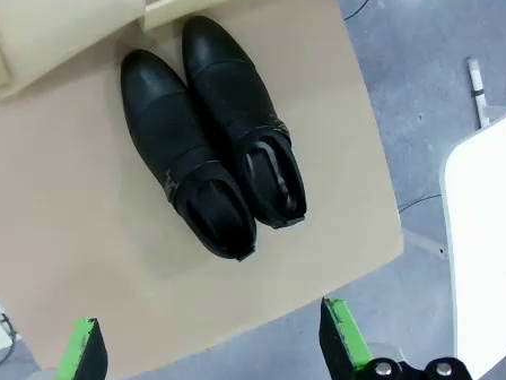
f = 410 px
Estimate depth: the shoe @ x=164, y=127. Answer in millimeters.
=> around 455 mm
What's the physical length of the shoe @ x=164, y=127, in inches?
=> around 10.3 in
